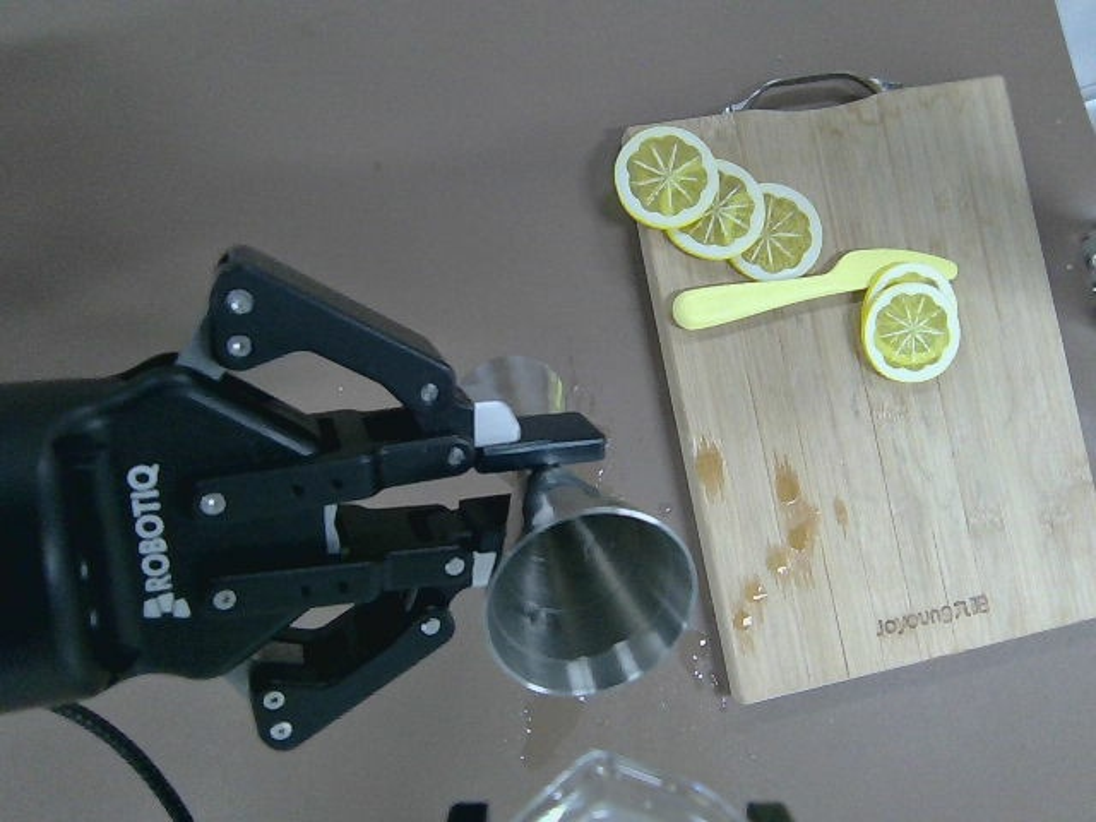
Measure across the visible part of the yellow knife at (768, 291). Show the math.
Real size: about 16.3 cm
Edge pixels: (672, 311), (940, 258)
Apparent size = sqrt((940 - 672)^2 + (311 - 258)^2) = 273 px
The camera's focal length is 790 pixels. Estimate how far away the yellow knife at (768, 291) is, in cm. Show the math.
Depth = focal length * real size / apparent size = 790 * 16.3 / 273 = 47.2 cm
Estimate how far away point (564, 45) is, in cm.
46.3
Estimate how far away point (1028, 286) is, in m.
0.47
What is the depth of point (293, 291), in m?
0.17
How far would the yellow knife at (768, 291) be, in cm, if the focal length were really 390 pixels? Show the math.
Depth = focal length * real size / apparent size = 390 * 16.3 / 273 = 23.3 cm
